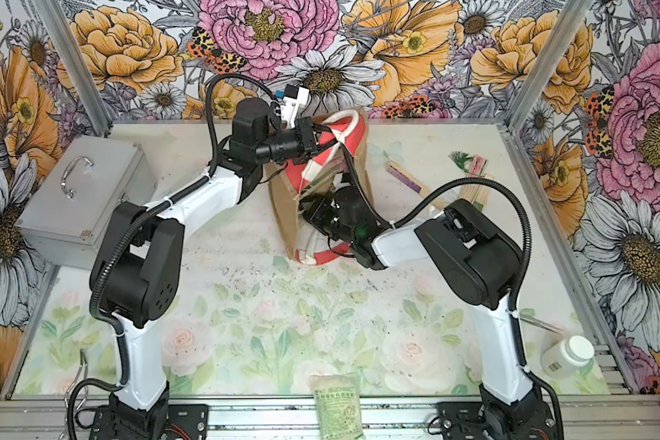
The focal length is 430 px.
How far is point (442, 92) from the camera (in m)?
1.21
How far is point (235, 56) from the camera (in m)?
1.11
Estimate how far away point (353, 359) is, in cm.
83.0
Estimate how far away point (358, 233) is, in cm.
83.0
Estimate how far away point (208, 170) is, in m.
0.67
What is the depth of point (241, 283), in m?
0.93
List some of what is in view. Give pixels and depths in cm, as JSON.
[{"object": "grey metal box with handle", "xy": [101, 171], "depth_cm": 92.5}]
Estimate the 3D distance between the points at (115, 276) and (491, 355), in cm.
53.3
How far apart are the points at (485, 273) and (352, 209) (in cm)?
29.7
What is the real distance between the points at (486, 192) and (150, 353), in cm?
84.8
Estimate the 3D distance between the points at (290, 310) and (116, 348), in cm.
38.9
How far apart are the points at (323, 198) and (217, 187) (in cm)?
33.5
